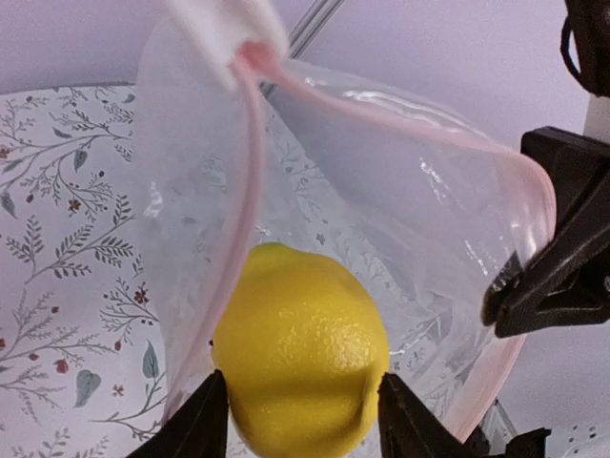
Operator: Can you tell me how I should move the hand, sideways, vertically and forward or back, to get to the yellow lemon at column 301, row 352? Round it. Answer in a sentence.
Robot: Along the gripper's own axes, the yellow lemon at column 301, row 352 is offset from the fingertips by 0 cm to the left, 2 cm up and 0 cm back.
